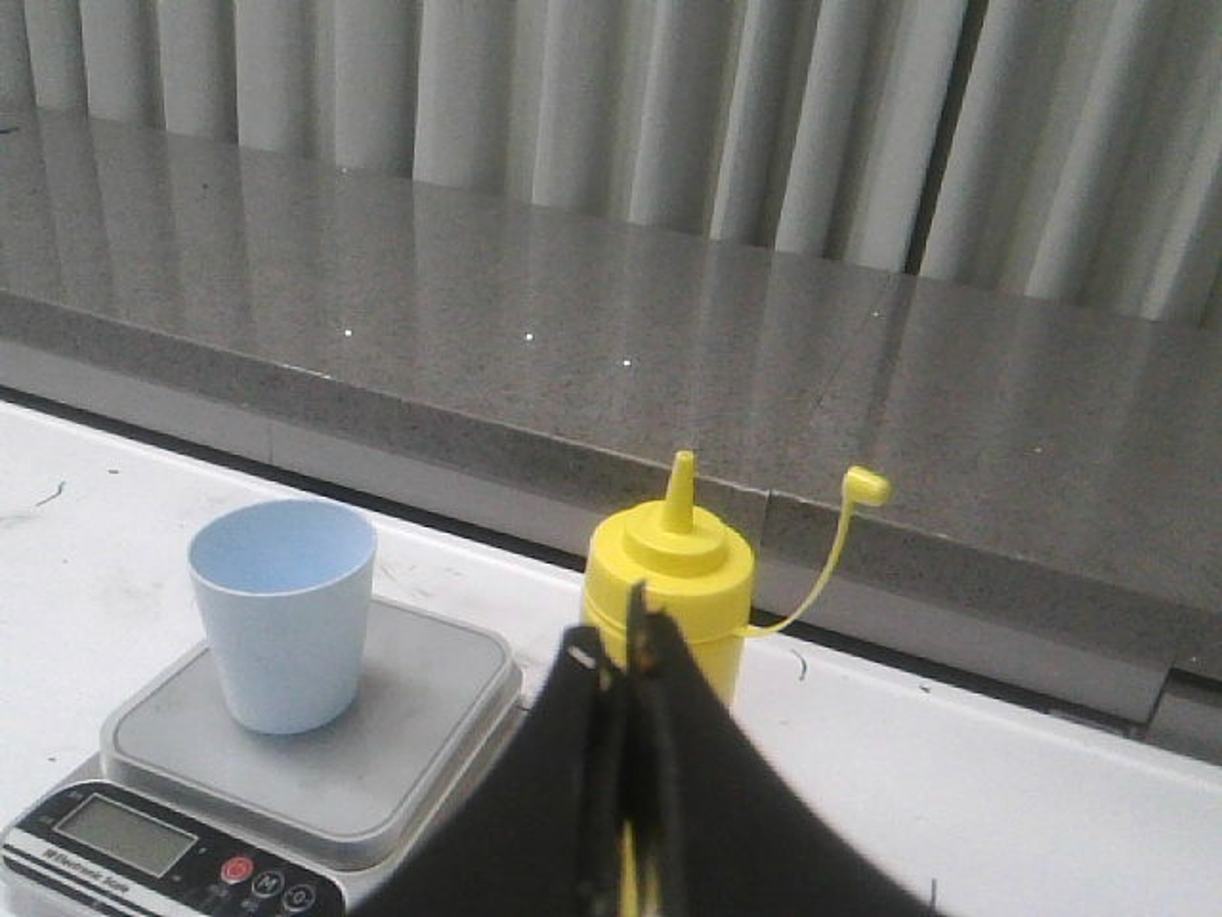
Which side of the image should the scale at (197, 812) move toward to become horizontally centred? right
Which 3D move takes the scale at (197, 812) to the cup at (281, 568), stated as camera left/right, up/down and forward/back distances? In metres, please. right: 0.024; up: 0.096; forward: 0.030
